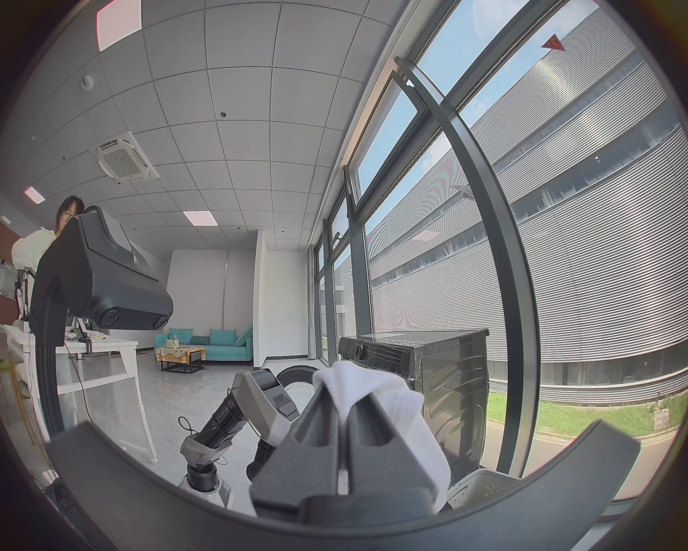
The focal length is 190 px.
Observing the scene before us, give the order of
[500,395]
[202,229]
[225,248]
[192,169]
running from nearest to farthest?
1. [500,395]
2. [192,169]
3. [202,229]
4. [225,248]

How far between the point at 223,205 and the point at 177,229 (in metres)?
1.904

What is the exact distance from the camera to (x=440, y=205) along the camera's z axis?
1027mm

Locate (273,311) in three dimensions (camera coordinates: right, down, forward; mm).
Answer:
(-2012, 1056, 5092)

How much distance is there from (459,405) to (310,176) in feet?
10.077

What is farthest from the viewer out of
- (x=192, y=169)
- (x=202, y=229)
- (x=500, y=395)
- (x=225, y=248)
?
(x=225, y=248)

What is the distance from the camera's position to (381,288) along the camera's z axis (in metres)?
1.722

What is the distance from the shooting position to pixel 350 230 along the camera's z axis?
88.96 inches

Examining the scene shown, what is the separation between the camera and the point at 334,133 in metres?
1.918

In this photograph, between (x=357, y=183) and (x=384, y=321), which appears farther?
(x=357, y=183)

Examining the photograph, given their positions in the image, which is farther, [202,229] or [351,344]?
[202,229]

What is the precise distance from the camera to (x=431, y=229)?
1.113 m

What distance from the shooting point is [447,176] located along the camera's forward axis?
3.117 feet

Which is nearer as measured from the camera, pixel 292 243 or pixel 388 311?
pixel 388 311

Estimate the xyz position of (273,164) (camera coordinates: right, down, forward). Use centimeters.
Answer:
(-100.3, -159.4, 234.6)

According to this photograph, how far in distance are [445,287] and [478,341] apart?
44.3 cm

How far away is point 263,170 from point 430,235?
2.570 metres

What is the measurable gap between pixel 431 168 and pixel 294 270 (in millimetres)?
4998

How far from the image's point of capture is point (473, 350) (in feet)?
1.792

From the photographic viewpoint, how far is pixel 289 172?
2.554 metres

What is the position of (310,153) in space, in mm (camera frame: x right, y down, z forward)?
(-451, -1634, 2217)

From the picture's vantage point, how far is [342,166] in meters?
2.449

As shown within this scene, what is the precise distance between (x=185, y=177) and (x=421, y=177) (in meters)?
3.398
